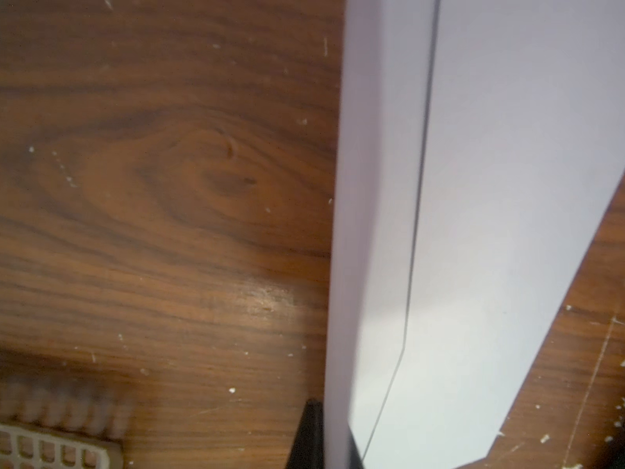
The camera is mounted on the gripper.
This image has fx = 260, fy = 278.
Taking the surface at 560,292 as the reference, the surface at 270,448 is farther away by 0.033 metres.
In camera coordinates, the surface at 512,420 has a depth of 0.145 metres.
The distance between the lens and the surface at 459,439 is 0.134 metres.
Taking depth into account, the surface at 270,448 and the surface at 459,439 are 0.106 metres apart.
